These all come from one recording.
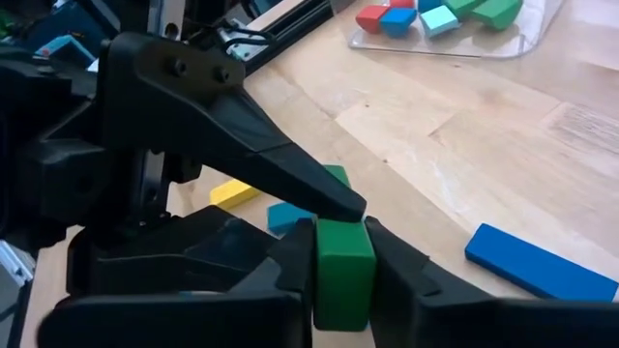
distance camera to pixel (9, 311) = 376 mm
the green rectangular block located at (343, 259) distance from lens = 77 mm
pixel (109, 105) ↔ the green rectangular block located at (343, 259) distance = 82 mm
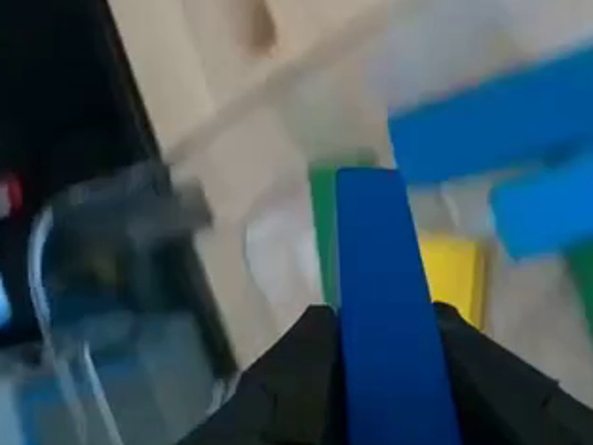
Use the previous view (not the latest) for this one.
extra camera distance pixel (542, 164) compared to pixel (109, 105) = 140 mm
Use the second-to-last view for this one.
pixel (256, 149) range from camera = 94 mm
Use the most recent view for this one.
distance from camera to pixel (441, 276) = 227 mm
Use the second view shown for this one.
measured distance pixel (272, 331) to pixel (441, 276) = 109 mm
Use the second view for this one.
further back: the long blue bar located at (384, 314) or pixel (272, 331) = pixel (272, 331)
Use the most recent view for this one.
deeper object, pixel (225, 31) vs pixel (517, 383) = pixel (225, 31)
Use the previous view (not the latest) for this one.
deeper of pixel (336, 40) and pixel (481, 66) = pixel (336, 40)
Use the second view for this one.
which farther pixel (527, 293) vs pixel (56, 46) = pixel (56, 46)
